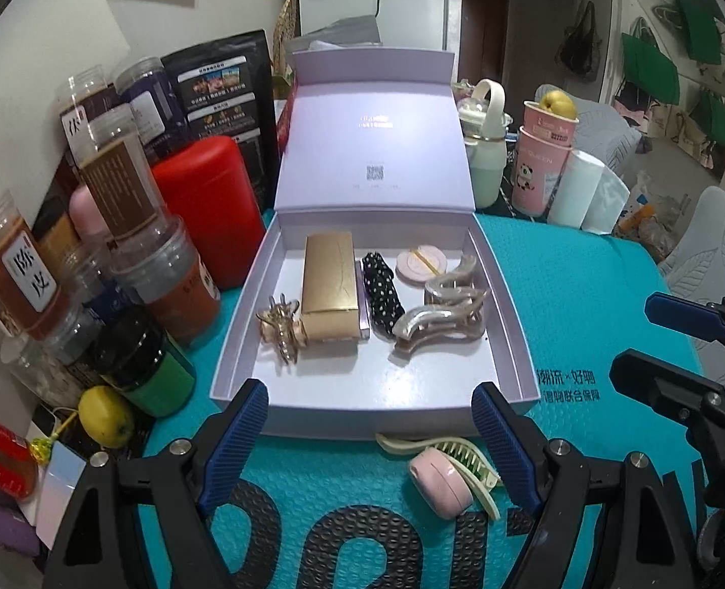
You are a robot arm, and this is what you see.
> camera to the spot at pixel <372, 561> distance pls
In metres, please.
Close to 0.151 metres.
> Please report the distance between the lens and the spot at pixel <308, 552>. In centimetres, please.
15.6 centimetres.
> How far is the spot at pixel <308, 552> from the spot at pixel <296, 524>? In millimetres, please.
The distance is about 23 millimetres.
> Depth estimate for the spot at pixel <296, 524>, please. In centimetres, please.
It's roughly 17.1 centimetres from the lens.
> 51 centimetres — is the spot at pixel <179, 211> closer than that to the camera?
Yep
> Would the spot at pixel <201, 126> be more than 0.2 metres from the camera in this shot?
Yep
